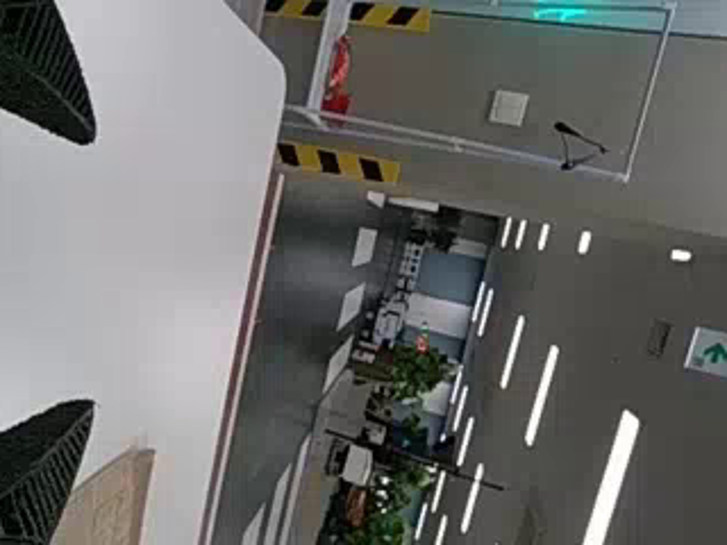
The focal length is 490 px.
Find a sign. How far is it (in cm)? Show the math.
Position in the image: (716, 350)
Endpoints: (711, 372), (721, 333)
Apparent size = sqrt((721 - 711)**2 + (372 - 333)**2) = 40 px
Actual size ~ 21.5 cm
Depth = focal length * actual size / apparent size = 490 * 21.5 / 40 = 263.4 cm
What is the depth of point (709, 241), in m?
1.91
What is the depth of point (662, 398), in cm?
330.0
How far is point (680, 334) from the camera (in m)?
3.28
